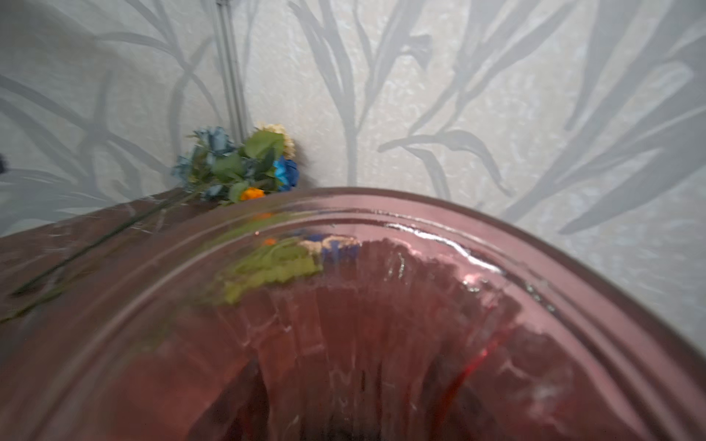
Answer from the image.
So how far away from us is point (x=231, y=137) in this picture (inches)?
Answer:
Approx. 27.7 in
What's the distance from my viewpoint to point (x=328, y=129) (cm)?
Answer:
Approx. 50.5 cm
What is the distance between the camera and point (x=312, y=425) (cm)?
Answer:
Approx. 6.2 cm
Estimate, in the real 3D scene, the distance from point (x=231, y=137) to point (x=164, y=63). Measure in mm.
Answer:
Approx. 203 mm
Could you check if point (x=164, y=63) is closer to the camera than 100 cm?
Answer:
Yes
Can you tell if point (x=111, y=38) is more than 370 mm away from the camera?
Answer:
Yes
